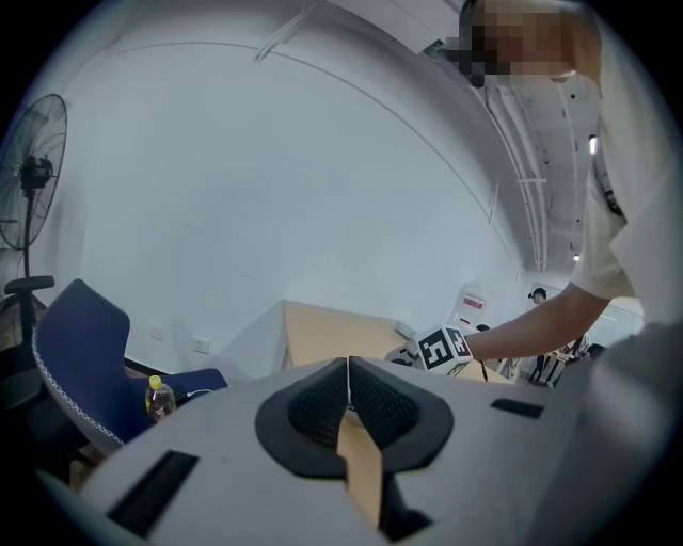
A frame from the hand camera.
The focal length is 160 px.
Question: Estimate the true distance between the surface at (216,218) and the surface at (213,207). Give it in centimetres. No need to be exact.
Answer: Best guess: 5 centimetres.

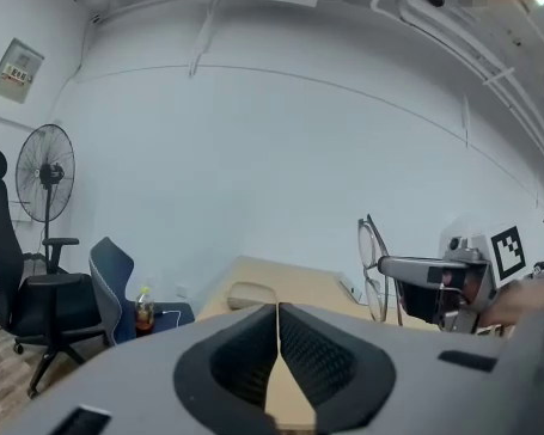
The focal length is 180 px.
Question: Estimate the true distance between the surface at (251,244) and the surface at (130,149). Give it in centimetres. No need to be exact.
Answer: Best guess: 119 centimetres.

